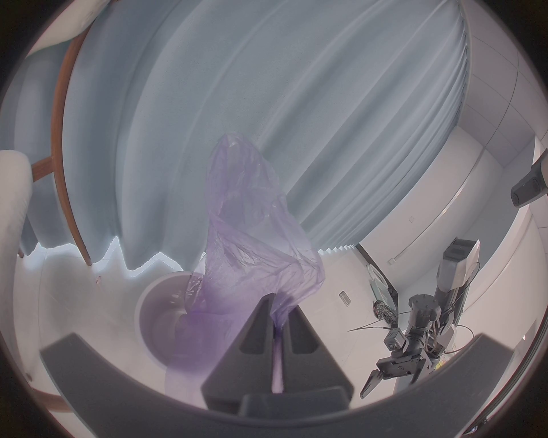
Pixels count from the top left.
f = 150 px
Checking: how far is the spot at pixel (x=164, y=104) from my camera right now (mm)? 157 mm.
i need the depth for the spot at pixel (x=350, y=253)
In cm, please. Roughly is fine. 187 cm.
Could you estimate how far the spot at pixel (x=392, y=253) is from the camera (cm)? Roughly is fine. 184 cm.
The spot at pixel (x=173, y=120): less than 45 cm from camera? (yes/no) Yes.
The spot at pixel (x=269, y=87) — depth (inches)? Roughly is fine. 9 in.
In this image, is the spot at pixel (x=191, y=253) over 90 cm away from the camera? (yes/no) No.
